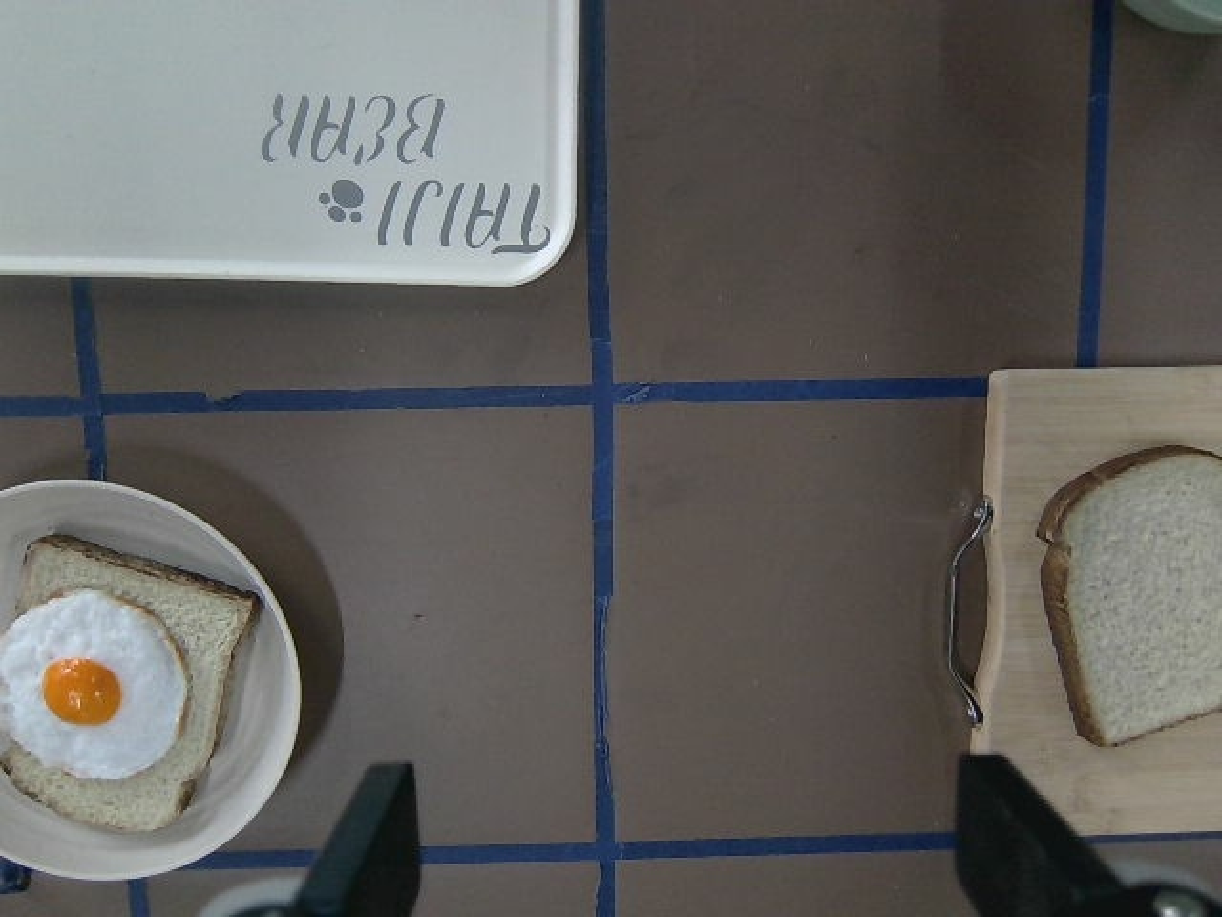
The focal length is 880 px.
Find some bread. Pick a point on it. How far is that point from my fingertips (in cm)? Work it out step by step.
Where the fingertips would meet: at (681, 784), depth ≈ 16.0 cm
Bread: at (1131, 574), depth ≈ 42.4 cm
Forward = object depth - fingertip depth = 42.4 - 16.0 = 26.4 cm
Right of the fingertips ≈ 23.4 cm
Down from the fingertips ≈ -0.2 cm
Straight-line distance = √(forward² + right² + down²) = √(26.4² + 23.4² + (-0.2)²) = 35.3 cm
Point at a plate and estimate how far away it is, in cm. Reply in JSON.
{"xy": [128, 520], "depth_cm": 41.9}
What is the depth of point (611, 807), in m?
0.46
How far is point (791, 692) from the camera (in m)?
0.45
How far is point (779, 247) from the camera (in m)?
0.42
